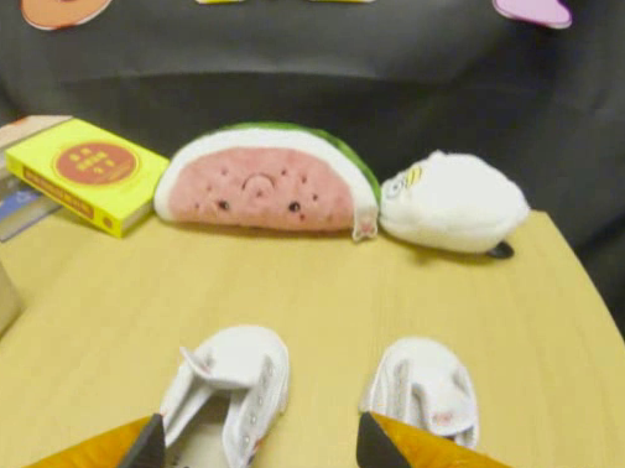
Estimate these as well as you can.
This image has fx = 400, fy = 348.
Input: How long is the watermelon plush seen at x=272, y=177 in actual size (cm)?
Output: 26.3
Input: Estimate the distance from the camera to the watermelon plush seen at x=272, y=177. Use cm.
Output: 47.2
